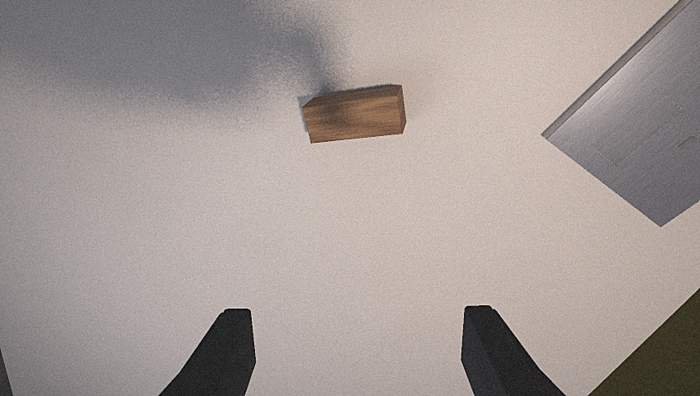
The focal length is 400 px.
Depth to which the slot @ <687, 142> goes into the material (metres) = 0.007
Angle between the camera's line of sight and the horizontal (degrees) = 59
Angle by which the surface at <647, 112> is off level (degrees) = 0
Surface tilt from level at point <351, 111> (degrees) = 0
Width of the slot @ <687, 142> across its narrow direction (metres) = 0.006
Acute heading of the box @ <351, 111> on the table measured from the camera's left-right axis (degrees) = 11
